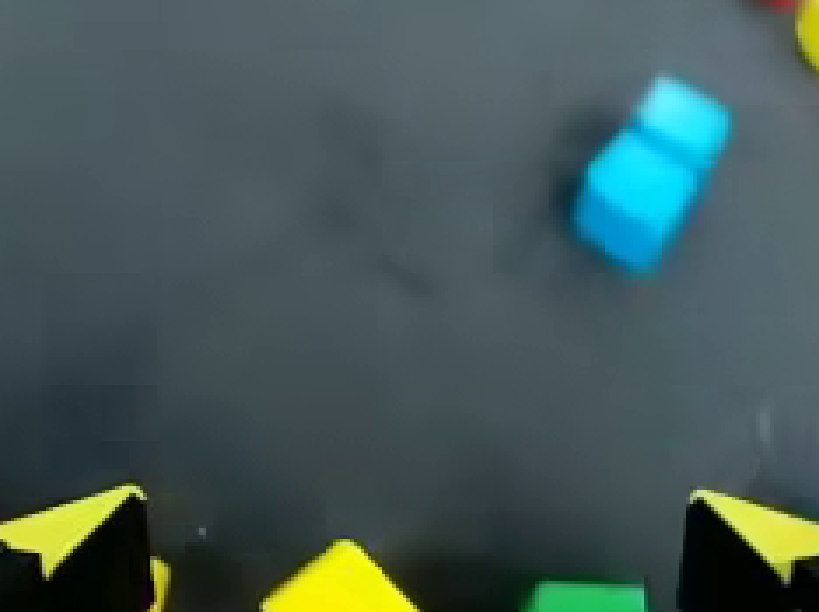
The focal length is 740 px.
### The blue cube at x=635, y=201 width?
1.4 in

